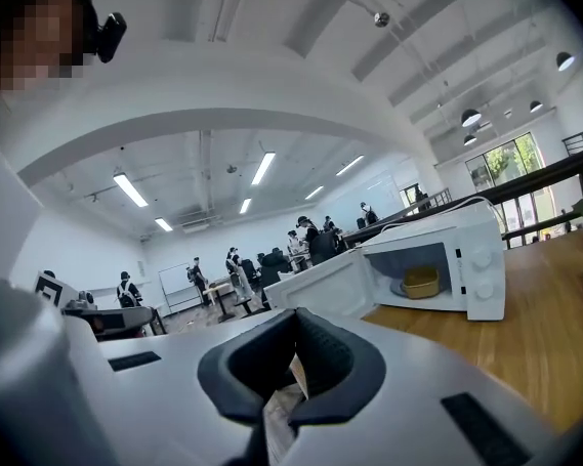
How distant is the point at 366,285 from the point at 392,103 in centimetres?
473.2

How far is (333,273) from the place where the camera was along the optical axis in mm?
502

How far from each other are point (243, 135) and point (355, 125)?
2306 millimetres

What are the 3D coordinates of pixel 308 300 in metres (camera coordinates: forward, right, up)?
(0.459, 0.053, -0.211)

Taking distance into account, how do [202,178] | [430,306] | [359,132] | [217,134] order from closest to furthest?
[430,306] → [359,132] → [217,134] → [202,178]

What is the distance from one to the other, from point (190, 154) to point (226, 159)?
94.8 cm

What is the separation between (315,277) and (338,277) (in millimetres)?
92

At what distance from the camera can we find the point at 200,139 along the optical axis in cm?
238.0

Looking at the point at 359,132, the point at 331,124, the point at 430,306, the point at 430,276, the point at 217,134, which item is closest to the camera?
the point at 430,306

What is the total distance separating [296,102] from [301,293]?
163.2 centimetres

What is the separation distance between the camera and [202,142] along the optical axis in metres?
2.448

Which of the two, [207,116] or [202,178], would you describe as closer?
[207,116]

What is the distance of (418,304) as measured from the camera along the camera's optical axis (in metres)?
0.379

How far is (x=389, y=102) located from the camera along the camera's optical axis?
281.7 cm

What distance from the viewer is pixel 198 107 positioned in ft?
2.652

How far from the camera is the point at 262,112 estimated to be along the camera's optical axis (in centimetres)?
106.3

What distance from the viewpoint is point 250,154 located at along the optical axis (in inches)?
140.55

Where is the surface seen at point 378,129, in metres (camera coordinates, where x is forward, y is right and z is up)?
(1.976, 1.361, 1.643)

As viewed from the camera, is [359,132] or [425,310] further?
[359,132]

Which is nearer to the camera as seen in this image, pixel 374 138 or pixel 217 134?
pixel 374 138

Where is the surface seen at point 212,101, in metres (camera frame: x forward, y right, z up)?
(0.860, -0.580, 0.946)

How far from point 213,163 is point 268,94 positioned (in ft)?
9.132

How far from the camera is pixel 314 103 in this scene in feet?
4.437
